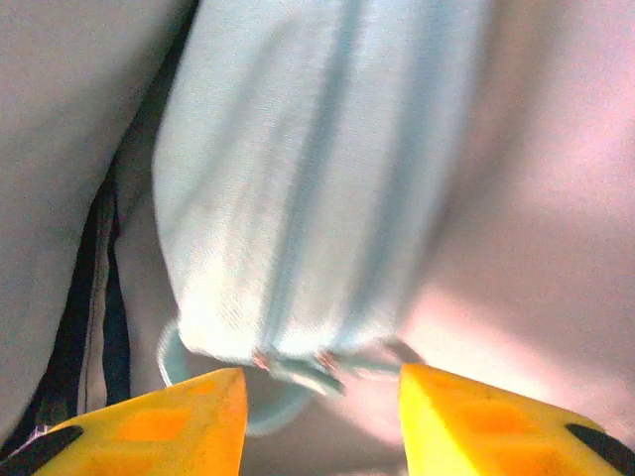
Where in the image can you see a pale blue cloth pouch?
(308,198)

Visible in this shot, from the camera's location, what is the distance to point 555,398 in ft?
0.444

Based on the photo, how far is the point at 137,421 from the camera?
0.070 m

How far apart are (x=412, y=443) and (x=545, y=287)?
8.2 cm

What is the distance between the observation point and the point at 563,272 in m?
0.132

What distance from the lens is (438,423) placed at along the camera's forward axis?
0.216 feet

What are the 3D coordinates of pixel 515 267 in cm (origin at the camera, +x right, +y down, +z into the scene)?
(7.1, 1.0, 13.8)

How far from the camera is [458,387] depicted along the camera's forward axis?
77mm

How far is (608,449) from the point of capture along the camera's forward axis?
0.057m

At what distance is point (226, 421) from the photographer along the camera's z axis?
0.078 metres

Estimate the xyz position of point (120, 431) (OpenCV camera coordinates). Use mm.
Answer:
(-34, 33, 65)

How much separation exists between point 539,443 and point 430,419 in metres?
0.018

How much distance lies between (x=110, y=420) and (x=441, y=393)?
6.1 cm

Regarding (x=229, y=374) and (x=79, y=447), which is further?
(x=229, y=374)

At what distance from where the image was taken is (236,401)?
0.284ft

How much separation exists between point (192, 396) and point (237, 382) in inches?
0.54

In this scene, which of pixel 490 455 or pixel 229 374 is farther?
pixel 229 374
